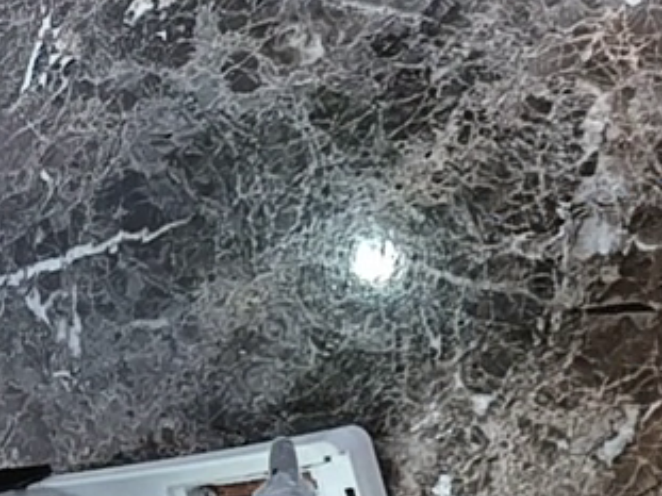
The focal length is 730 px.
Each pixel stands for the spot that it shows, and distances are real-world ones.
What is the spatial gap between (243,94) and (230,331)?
0.080 meters

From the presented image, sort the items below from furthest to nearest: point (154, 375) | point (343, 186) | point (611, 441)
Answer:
point (154, 375) > point (343, 186) > point (611, 441)

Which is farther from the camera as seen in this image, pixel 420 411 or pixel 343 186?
pixel 343 186

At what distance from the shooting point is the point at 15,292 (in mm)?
295

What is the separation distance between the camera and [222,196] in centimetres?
24.2

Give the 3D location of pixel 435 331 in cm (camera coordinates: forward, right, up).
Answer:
(19.6, 2.8, -2.3)

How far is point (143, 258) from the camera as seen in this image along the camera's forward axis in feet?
0.842

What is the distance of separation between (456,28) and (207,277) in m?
0.113

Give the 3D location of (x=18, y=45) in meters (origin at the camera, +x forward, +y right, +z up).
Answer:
(0.325, -0.153, 0.099)

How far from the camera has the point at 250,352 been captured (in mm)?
226

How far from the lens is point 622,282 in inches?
6.78

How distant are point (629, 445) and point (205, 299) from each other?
0.140 m

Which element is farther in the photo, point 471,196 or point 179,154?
point 179,154

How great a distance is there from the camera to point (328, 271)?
8.50 inches

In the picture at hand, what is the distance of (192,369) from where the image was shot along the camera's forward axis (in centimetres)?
23.7

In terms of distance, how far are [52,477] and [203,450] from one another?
0.060 metres

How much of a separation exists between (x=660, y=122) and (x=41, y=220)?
0.240 metres

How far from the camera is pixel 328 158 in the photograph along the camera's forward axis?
222 millimetres

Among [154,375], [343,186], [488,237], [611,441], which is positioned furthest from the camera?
[154,375]

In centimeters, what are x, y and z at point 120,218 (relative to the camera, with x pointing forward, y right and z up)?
(26.5, -7.9, 1.1)

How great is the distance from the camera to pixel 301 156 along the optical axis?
0.227m

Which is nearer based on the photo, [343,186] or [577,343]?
[577,343]

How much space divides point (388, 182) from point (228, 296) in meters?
0.065
